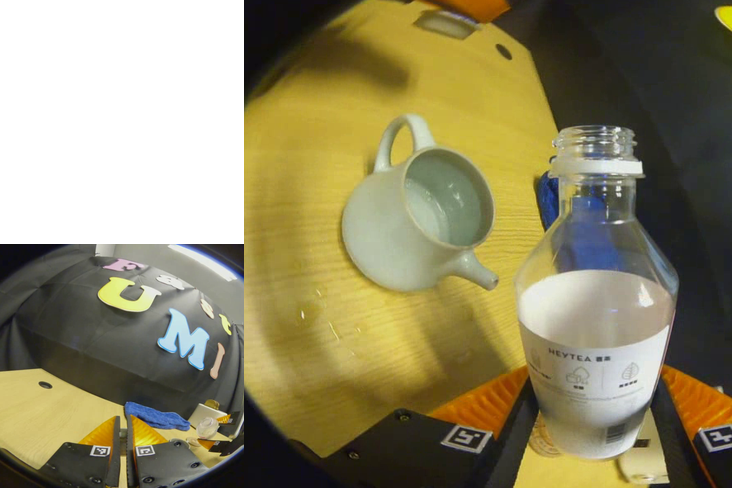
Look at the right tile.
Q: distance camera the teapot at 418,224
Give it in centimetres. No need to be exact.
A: 12 cm
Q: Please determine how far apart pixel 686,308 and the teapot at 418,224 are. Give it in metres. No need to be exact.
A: 0.41 m
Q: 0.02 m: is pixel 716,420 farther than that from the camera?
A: yes
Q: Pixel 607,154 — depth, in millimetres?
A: 70 mm
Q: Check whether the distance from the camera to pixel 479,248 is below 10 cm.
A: no
